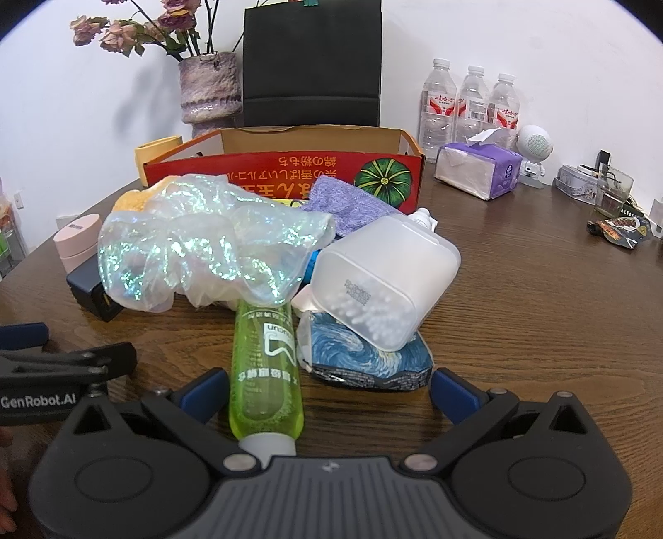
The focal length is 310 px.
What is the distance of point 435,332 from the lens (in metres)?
0.189

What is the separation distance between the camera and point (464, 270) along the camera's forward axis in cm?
24.7

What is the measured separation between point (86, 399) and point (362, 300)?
0.130 meters

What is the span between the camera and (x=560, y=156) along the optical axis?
0.528 m

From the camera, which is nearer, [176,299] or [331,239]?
[331,239]

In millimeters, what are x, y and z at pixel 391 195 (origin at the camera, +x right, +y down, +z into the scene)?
(60, -107, 307)

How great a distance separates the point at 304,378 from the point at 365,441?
0.048 metres

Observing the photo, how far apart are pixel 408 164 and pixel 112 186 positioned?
0.930m

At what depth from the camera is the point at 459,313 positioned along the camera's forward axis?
0.204 m

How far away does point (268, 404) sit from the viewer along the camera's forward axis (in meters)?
0.103

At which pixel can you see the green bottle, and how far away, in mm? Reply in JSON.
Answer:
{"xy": [265, 365], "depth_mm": 116}

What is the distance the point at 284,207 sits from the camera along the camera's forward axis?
14.2 cm

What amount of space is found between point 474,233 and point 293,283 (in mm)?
251

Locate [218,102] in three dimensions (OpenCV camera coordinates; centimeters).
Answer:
(-22.9, -38.7, 49.2)

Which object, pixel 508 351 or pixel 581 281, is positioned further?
pixel 581 281

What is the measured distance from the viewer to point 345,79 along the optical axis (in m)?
0.436

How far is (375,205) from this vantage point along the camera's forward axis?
262mm

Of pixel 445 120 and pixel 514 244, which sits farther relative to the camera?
pixel 445 120
